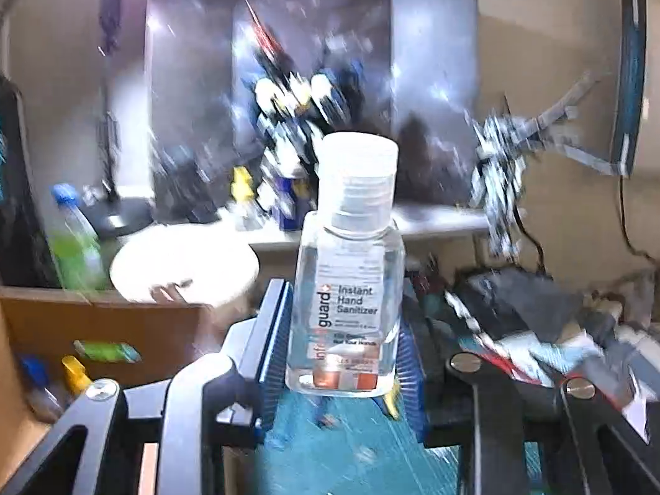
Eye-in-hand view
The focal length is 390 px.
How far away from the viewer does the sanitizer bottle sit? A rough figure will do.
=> 9 cm
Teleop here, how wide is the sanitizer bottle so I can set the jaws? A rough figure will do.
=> 3 cm
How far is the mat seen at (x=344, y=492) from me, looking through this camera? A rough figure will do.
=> 28 cm
